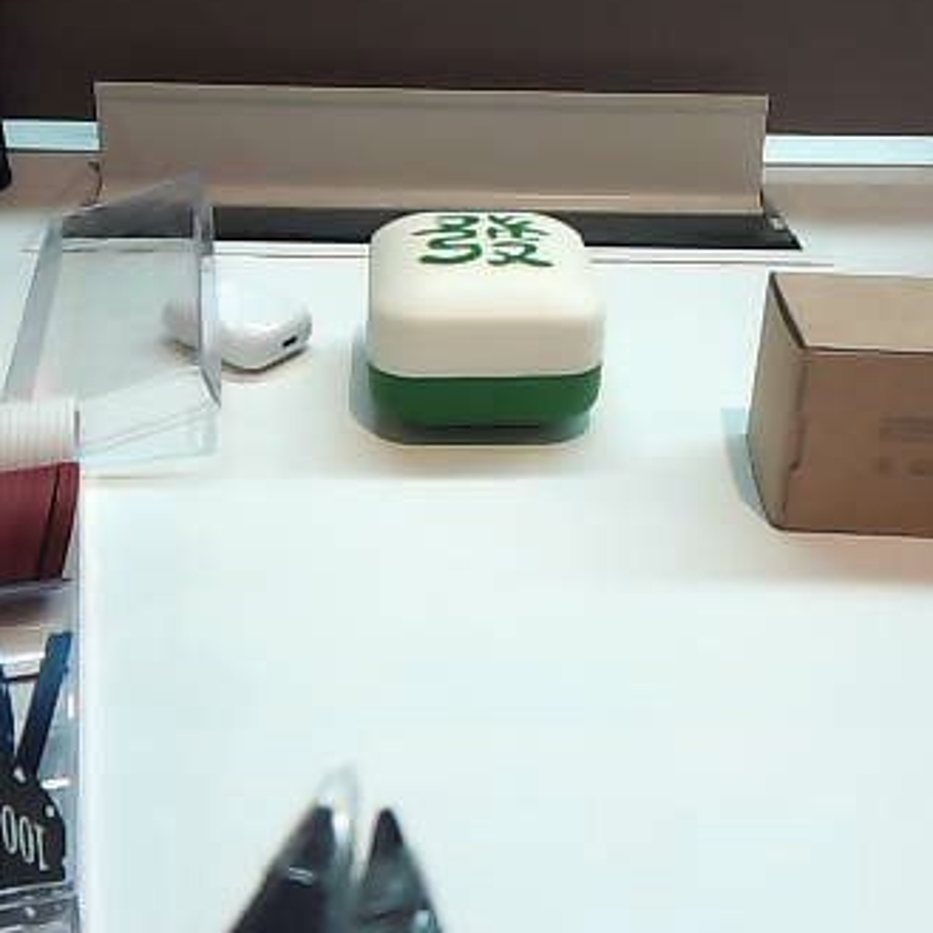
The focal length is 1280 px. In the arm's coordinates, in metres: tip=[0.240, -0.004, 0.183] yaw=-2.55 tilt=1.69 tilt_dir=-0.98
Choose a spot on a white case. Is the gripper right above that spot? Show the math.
White case: at (265, 333)
Where the gripper would land: below the image
Gap right in the image ~ -0.078 m
Gap up in the image ~ 0.404 m
Image right, in the arm's axes = (cos(yaw), sin(yaw)) = (cos(-2.55), sin(-2.55)) = (-0.830, -0.558)
Image up, in the arm's axes = (-sin(yaw), cos(yaw)) = (0.558, -0.830)
Move = gap right * image right + gap up * image up = -0.078 * (-0.830, -0.558) + 0.404 * (0.558, -0.830) = (0.290, -0.292) m
New position = tip + move = (0.240, -0.004) + (0.290, -0.292) = (0.530, -0.296) m
Length of the move = sqrt(0.290**2 + (-0.292)**2) = 0.412 m
Lined up (within 0.02 m)? 0.412 >= 0.02, so no
